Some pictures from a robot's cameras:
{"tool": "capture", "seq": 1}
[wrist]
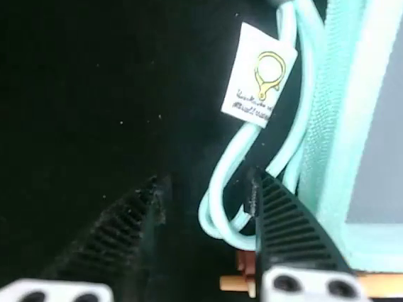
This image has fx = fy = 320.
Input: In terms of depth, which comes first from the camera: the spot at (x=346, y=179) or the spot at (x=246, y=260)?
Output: The spot at (x=346, y=179) is the nearer one.
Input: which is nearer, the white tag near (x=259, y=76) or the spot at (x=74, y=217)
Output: Closer: the white tag near (x=259, y=76)
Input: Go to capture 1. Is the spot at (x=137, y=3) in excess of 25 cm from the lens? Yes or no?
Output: no
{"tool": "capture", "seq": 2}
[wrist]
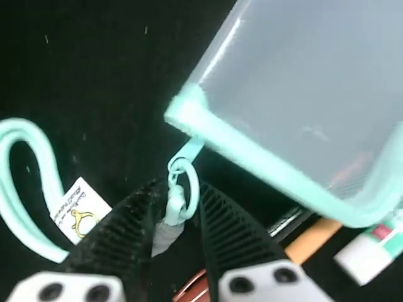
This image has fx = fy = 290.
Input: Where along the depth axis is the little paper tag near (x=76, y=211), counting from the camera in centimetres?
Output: Maybe 15.6 cm.
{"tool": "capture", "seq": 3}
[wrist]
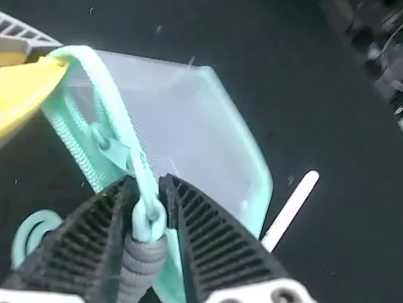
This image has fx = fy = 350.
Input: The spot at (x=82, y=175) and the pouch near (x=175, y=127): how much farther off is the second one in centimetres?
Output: Close to 6.0 cm.
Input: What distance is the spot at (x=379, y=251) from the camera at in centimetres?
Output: Maybe 41.8 cm.
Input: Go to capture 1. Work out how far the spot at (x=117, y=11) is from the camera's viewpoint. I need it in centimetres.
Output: The spot at (x=117, y=11) sits about 11.1 cm away.
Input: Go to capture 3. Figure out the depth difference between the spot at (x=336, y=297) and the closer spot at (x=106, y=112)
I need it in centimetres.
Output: The spot at (x=336, y=297) is farther by 25.0 cm.
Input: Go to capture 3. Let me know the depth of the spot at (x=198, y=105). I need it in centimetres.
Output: Its depth is about 36.8 cm.
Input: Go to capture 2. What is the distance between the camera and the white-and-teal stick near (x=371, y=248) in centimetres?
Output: Approximately 16.4 cm.
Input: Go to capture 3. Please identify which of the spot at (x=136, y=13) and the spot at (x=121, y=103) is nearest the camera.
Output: Looks like the spot at (x=121, y=103).
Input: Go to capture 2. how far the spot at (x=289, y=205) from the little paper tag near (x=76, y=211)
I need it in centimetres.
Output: 12.2 cm
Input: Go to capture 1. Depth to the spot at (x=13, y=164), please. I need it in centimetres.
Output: Roughly 12.1 cm from the viewpoint.
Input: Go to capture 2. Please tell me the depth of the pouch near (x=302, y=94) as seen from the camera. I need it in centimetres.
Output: Depth: 16.4 cm.
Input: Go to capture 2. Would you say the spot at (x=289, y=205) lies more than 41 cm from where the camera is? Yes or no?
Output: no
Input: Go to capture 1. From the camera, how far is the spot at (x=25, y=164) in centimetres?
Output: The spot at (x=25, y=164) sits about 12.1 cm away.
